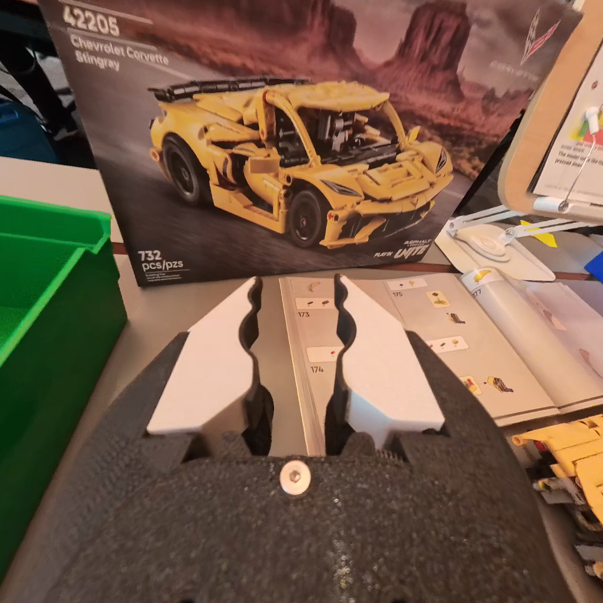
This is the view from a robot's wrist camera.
| which nearer pixel x=530, y=116 vs pixel x=349, y=13 | pixel x=349, y=13 |
| viewer distance to pixel x=538, y=497 | 20.9 cm |
| pixel x=452, y=375 z-depth | 7.6 cm |
| farther target (pixel x=43, y=361, pixel x=453, y=442) | pixel x=43, y=361 |
| measured depth of pixel x=119, y=406 | 6.7 cm |
| Euclidean distance pixel x=530, y=116 to pixel x=538, y=497 | 35.5 cm |
